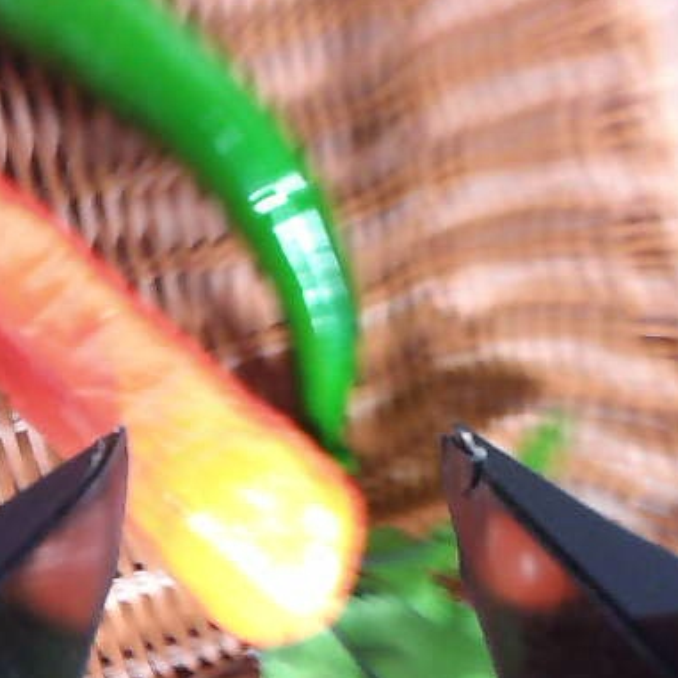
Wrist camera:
<question>Which way should I jog the tool to line it up with the long green pepper, left or right?
Options: right | left</question>
<answer>left</answer>
<question>Which way should I jog the tool to line it up with the carrot, left or right?
Options: right | left</question>
<answer>left</answer>
<question>Determine if the end effector, advanced 33mm along its pointing direction, would still be short of the carrot.
Options: Yes | No</question>
<answer>No</answer>
